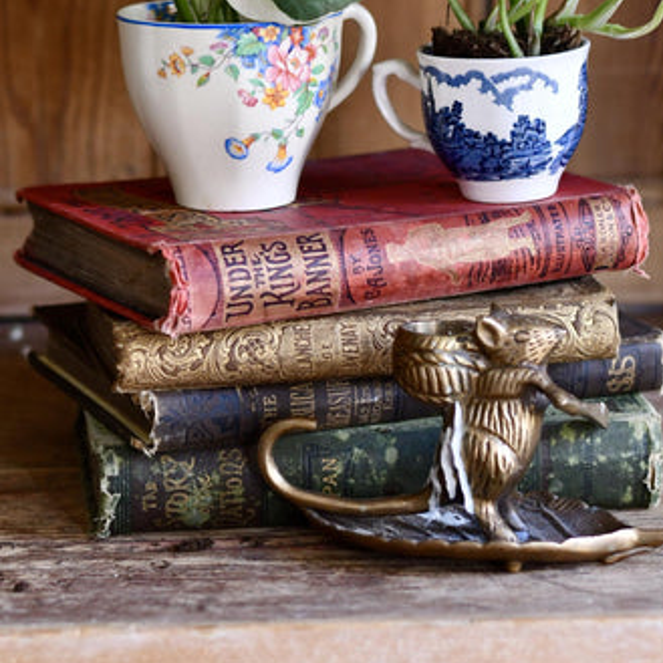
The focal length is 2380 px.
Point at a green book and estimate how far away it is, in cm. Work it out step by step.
Position in the image: (357, 470)
Edge pixels: (87, 486), (659, 450)
Size in the image = √((659 − 87)² + (486 − 450)²) = 573 px
Actual size ≈ 19.4 cm
Distance = focal length × actual size / size in the image = 2380 × 19.4 / 573 = 80.6 cm
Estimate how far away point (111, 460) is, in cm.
79.3
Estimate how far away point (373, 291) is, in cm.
80.9
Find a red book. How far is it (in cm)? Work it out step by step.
Position in the image: (319, 240)
Edge pixels: (17, 258), (645, 228)
Size in the image = √((645 − 17)² + (258 − 228)²) = 629 px
Actual size ≈ 21.7 cm
Distance = focal length × actual size / size in the image = 2380 × 21.7 / 629 = 82.1 cm
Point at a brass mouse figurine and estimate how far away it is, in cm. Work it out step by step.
Position in the image: (472, 412)
Edge pixels: (311, 508), (561, 339)
Size in the image = √((561 − 311)² + (508 − 339)²) = 302 px
Actual size ≈ 9.8 cm
Distance = focal length × actual size / size in the image = 2380 × 9.8 / 302 = 77.2 cm
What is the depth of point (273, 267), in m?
0.794
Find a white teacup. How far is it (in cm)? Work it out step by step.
Position in the image: (236, 99)
Edge pixels: (136, 107), (357, 83)
Size in the image = √((357 − 136)² + (107 − 83)²) = 222 px
Actual size ≈ 7.7 cm
Distance = focal length × actual size / size in the image = 2380 × 7.7 / 222 = 82.5 cm
